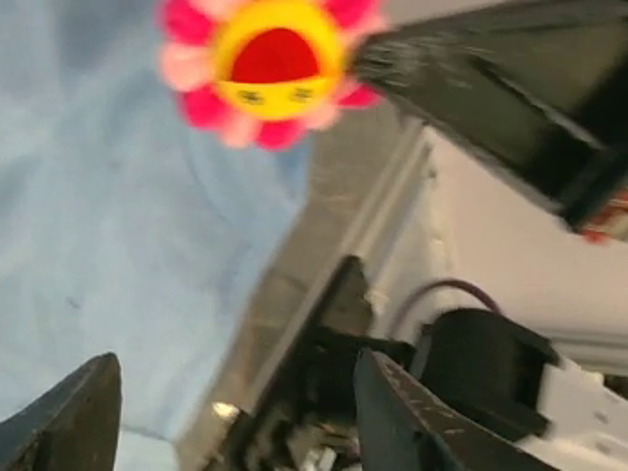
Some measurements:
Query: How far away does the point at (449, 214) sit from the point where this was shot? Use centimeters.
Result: It's 76.1 cm away.
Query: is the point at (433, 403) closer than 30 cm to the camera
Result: Yes
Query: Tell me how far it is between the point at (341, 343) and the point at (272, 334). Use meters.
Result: I get 0.053 m.
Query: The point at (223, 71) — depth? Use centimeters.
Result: The depth is 21.7 cm.
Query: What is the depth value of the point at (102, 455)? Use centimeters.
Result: Roughly 12.3 cm from the viewpoint.
